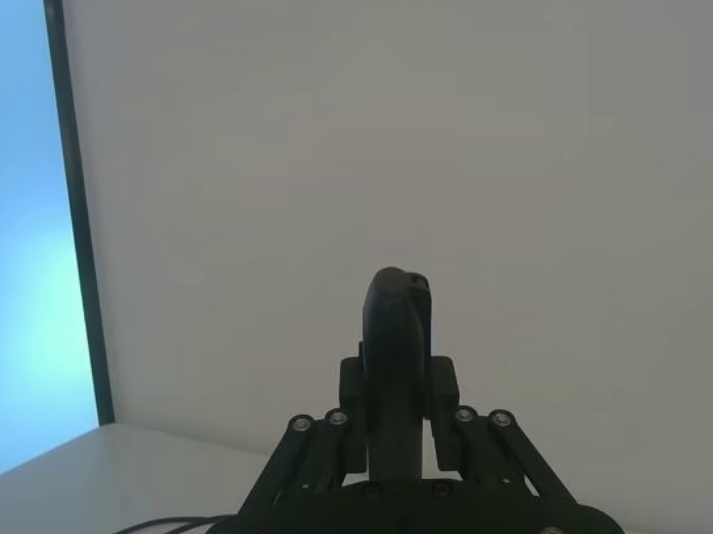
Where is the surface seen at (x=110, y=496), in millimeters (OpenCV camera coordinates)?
(-281, 263, 598)

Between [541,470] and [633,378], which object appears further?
[633,378]

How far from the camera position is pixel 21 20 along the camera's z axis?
2.342 ft

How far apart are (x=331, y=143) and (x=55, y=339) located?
1.831 feet

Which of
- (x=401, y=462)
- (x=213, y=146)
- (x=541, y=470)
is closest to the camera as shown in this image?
(x=541, y=470)

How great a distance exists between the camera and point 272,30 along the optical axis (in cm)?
58.5

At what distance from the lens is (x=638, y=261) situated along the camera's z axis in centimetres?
48.3

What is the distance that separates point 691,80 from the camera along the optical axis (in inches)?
17.30

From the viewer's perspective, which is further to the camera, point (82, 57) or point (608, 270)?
point (82, 57)

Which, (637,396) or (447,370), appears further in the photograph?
(637,396)

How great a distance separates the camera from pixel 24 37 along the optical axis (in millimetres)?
718

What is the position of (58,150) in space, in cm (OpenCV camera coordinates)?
(-42.1, -16.5, 73.8)

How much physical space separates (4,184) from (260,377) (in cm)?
50.0

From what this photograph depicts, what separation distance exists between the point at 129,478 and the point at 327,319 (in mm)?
309

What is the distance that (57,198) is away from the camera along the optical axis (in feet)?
2.479

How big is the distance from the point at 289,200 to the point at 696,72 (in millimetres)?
430

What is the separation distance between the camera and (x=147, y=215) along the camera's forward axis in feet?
2.333

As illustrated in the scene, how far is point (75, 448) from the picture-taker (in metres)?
0.704

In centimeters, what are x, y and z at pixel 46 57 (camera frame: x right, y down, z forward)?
(-42.2, -28.7, 71.0)

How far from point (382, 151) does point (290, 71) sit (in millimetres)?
143

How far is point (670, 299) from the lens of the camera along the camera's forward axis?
1.570ft

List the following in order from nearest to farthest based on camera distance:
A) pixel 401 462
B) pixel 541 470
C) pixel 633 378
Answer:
pixel 541 470 → pixel 401 462 → pixel 633 378

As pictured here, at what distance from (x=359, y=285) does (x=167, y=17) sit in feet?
1.331
